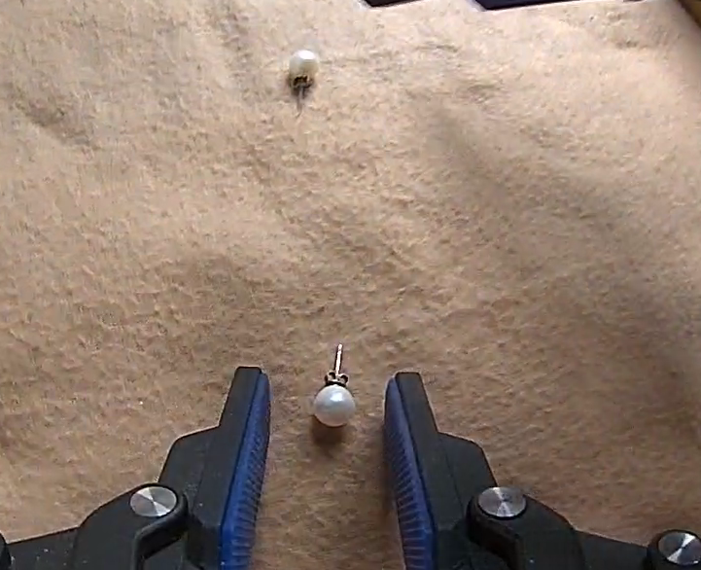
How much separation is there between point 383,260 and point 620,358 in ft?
0.228

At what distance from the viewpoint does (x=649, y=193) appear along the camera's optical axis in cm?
17.1

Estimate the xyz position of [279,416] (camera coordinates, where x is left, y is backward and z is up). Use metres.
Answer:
(0.015, -0.126, -0.028)

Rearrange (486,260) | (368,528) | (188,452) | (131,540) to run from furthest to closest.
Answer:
(486,260) → (368,528) → (188,452) → (131,540)

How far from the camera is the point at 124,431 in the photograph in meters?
0.118

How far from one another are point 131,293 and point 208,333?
0.065 feet

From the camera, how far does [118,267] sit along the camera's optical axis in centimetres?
13.0

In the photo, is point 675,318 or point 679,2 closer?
point 675,318

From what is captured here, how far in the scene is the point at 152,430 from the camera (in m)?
0.119

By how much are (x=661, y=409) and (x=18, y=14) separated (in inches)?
8.67

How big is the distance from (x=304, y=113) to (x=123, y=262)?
0.062 m

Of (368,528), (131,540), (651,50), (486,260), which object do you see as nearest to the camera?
(131,540)

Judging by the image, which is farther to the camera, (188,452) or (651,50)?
(651,50)

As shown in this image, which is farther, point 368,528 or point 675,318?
point 675,318

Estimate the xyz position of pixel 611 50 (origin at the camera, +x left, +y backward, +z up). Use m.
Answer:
(-0.097, -0.194, 0.085)

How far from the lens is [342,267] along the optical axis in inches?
5.57

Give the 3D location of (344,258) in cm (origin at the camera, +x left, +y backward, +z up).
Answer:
(0.1, -14.2, 0.6)

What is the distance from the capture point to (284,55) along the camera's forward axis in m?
0.161

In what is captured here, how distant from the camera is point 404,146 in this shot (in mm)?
158

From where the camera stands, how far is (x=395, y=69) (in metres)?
0.168

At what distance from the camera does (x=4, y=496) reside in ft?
0.351

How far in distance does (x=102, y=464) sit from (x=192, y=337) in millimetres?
35

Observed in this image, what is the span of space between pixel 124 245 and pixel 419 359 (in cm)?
7.3
